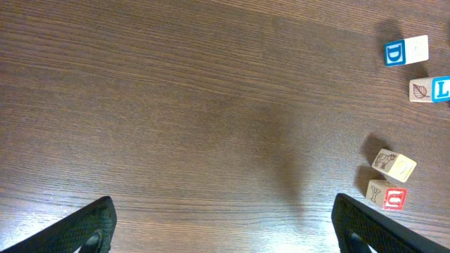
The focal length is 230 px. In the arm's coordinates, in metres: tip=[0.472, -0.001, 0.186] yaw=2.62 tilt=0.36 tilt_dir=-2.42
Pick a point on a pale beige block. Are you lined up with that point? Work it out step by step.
Pale beige block: at (419, 84)
Spot straight below the gripper: (206, 135)
Offset right in the image ≈ 0.278 m
Offset up in the image ≈ 0.069 m
Image right, in the arm's axes = (cos(yaw), sin(yaw)) = (cos(2.62), sin(2.62)) = (-0.867, 0.498)
Image up, in the arm's axes = (-sin(yaw), cos(yaw)) = (-0.498, -0.867)
Move = offset right · image right + offset up · image up = 0.278 · (-0.867, 0.498) + 0.069 · (-0.498, -0.867) = (-0.275, 0.079) m
New position = tip + move = (0.472, -0.001) + (-0.275, 0.079) = (0.197, 0.078) m
Length of the move = √((-0.275)² + 0.079²) = 0.286 m
Lined up (within 0.02 m)? 0.286 ≥ 0.02, so no
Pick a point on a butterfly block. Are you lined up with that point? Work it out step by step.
Butterfly block: at (392, 164)
Spot straight below the gripper: (206, 135)
Offset right in the image ≈ 0.240 m
Offset up in the image ≈ -0.035 m
Image right, in the arm's axes = (cos(yaw), sin(yaw)) = (cos(2.62), sin(2.62)) = (-0.867, 0.498)
Image up, in the arm's axes = (-sin(yaw), cos(yaw)) = (-0.498, -0.867)
Move = offset right · image right + offset up · image up = 0.240 · (-0.867, 0.498) + (-0.035) · (-0.498, -0.867) = (-0.191, 0.150) m
New position = tip + move = (0.472, -0.001) + (-0.191, 0.150) = (0.281, 0.149) m
Length of the move = √((-0.191)² + 0.150²) = 0.243 m
Lined up (within 0.02 m)? 0.243 ≥ 0.02, so no
